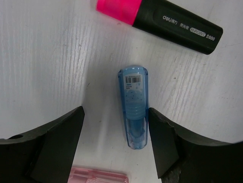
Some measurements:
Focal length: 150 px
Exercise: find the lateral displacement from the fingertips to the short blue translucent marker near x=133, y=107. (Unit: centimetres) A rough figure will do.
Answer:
2 centimetres right
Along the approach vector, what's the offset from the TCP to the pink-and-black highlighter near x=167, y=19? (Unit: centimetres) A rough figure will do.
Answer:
about 4 centimetres
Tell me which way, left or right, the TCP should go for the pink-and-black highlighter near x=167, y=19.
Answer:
right
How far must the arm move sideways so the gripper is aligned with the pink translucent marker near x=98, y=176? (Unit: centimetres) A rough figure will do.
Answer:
2 centimetres left
